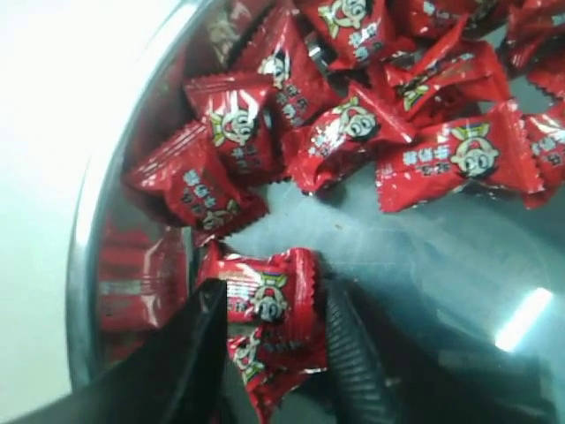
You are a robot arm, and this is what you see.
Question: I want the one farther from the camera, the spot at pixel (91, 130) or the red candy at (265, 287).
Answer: The spot at pixel (91, 130), I'd say.

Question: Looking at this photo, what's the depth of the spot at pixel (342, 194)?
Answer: 0.149 m or so.

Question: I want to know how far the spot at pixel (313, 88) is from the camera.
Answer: It's about 0.138 m away.

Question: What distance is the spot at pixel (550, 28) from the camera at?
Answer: It's about 0.120 m away.

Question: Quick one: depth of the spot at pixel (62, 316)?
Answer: Approximately 0.170 m.

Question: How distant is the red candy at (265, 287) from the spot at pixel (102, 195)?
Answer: Roughly 0.056 m.

